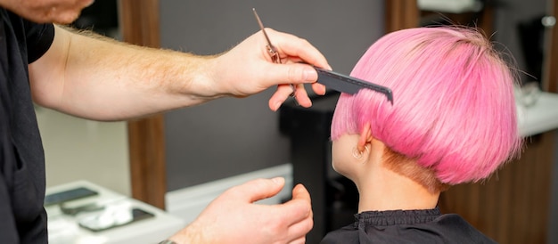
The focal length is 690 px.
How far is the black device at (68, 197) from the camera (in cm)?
220.1
